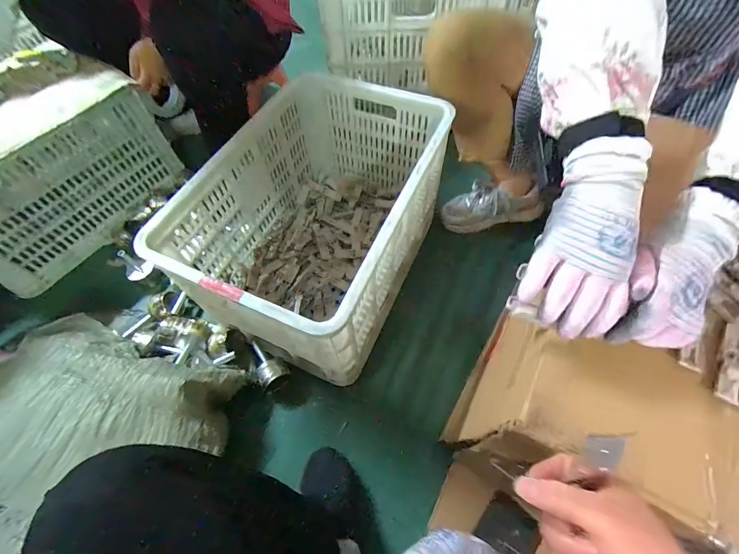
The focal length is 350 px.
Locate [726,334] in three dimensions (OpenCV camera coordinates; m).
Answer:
(0.399, 0.064, 0.388)

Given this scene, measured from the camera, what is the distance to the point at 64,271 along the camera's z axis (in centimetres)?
91.1

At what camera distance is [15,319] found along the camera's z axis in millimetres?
868

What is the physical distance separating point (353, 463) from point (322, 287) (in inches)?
14.39

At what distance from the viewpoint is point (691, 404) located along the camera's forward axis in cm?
35.3

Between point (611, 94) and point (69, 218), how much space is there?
42.13 inches

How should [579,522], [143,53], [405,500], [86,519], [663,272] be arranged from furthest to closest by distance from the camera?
[143,53], [405,500], [663,272], [86,519], [579,522]

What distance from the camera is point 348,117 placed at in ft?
2.64

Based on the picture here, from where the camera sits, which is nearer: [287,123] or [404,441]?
[404,441]

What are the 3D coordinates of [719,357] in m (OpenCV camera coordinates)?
(0.379, 0.087, 0.376)

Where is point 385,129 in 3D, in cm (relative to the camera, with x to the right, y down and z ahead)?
(3.6, -34.1, 80.5)

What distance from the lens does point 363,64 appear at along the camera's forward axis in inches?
37.93

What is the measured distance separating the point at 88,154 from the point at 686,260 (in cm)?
114.4

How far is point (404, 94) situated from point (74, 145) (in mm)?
781

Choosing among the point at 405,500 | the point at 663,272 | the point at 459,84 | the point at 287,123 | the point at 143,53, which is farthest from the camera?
the point at 143,53

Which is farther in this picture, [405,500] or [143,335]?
[143,335]

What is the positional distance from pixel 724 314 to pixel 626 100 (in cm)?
27.6

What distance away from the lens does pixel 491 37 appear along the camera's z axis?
2.071 feet

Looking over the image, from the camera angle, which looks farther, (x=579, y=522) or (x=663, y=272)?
(x=663, y=272)

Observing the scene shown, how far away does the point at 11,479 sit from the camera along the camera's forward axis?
50.6 centimetres

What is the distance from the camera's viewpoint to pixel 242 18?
845mm

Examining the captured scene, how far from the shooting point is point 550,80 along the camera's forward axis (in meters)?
0.37

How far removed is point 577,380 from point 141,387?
0.65 meters
